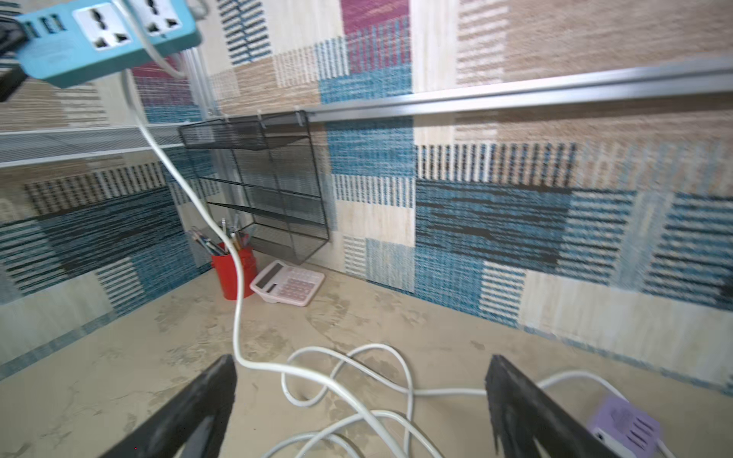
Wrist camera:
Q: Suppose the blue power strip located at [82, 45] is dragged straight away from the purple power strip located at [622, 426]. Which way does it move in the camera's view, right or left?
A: left
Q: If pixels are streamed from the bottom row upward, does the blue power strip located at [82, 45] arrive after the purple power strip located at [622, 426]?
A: yes
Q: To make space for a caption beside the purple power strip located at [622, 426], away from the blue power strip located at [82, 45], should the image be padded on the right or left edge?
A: right
